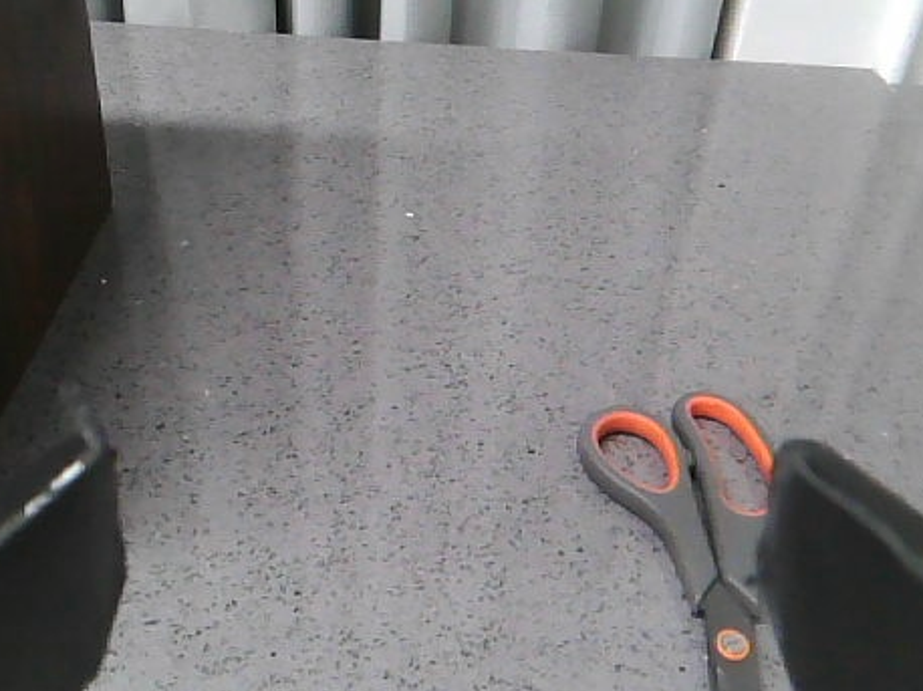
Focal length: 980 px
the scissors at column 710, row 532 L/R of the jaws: right
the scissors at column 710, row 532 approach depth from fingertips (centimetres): 19.8
